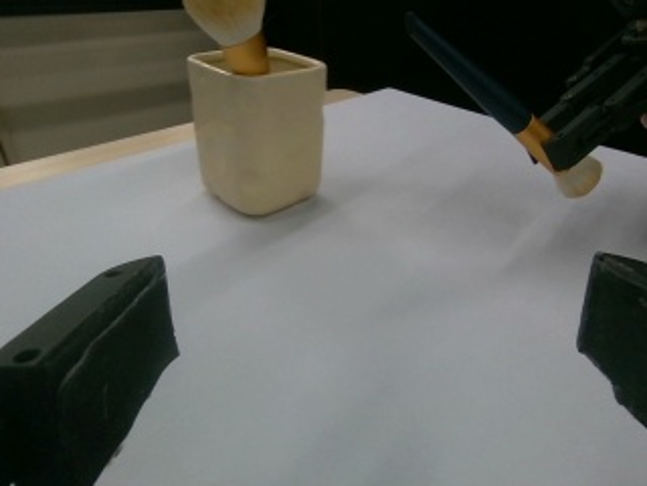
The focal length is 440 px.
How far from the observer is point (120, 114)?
1507 mm

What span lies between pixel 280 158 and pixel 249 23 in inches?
3.79

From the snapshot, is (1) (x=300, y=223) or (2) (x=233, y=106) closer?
(2) (x=233, y=106)

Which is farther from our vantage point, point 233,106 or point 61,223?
point 61,223

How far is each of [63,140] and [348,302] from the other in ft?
4.789

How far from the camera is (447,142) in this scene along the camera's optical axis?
50.6 cm

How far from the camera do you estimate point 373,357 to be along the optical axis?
0.235m

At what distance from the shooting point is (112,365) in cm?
7.1

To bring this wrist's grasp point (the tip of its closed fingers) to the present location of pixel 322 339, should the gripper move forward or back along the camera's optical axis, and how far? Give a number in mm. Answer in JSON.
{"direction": "forward", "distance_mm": 131}

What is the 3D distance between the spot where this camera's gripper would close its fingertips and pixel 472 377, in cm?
14.4

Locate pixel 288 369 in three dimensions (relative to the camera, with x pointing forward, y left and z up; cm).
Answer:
(22.6, 1.8, -6.5)

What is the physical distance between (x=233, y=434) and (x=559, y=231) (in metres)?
0.296

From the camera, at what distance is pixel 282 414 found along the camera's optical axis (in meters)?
0.204

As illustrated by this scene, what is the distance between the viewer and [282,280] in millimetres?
286

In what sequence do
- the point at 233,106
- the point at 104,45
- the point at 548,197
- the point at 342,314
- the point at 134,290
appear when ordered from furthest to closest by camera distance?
1. the point at 104,45
2. the point at 548,197
3. the point at 233,106
4. the point at 342,314
5. the point at 134,290

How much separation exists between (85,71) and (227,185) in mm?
1323

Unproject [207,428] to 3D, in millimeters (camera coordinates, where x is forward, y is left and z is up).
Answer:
(196, 52, -83)

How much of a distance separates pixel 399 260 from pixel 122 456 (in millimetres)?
202

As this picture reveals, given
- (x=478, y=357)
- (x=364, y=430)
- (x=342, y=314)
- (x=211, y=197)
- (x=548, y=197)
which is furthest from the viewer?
(x=548, y=197)

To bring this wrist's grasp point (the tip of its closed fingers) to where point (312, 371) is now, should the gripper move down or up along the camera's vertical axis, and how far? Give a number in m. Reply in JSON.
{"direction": "down", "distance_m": 0.058}

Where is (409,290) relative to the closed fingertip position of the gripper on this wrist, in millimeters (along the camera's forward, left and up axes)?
(169, -44, -23)

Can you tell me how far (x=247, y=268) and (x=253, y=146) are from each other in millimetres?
85

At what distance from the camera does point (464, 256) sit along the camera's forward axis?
0.317 m

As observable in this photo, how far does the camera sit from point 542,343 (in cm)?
24.9

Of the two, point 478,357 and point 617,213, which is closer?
point 478,357

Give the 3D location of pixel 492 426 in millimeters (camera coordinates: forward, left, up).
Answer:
(203, -79, -86)

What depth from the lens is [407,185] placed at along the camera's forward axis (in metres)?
0.408
